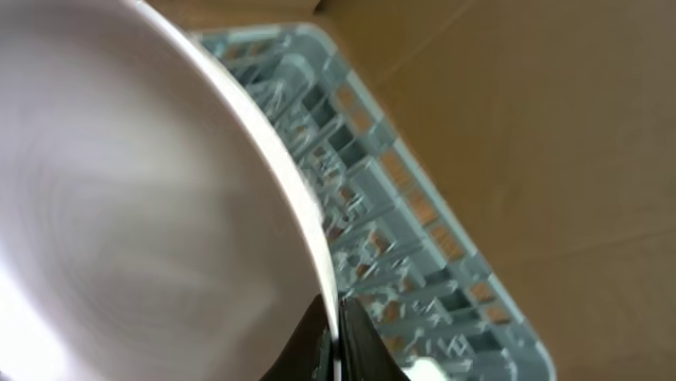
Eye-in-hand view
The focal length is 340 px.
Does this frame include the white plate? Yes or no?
Yes.
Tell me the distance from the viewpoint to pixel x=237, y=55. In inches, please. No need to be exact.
13 inches.
